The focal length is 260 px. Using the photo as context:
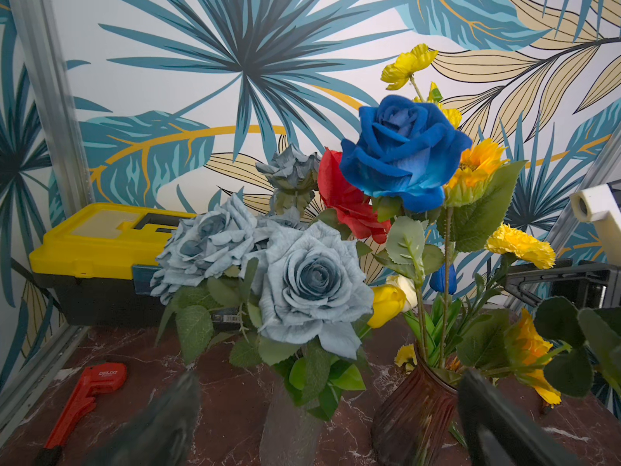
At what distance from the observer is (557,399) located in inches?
10.28

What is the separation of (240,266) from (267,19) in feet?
1.512

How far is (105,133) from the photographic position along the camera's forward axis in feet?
1.713

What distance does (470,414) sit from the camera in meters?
0.083

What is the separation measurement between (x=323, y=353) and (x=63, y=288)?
0.505m

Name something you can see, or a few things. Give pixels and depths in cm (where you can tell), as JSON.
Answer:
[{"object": "red wrench", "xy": [81, 400], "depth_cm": 40.6}, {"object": "clear vase", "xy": [290, 427]}]

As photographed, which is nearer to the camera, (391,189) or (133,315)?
(391,189)

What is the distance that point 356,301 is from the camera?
0.639 ft

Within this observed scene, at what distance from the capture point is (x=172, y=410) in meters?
0.081

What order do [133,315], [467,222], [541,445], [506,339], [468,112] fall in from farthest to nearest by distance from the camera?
[468,112], [133,315], [506,339], [467,222], [541,445]

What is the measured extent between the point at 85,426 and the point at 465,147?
569 millimetres

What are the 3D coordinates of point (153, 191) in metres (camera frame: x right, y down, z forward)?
(-0.334, -0.083, 0.583)

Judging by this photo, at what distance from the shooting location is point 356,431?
441mm

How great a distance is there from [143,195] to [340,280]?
0.559 m

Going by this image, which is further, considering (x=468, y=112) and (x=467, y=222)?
(x=468, y=112)

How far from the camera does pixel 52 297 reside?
54.6 cm

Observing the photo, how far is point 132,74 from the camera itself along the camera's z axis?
0.482 m

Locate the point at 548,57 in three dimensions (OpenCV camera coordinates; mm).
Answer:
(518, -358, 528)
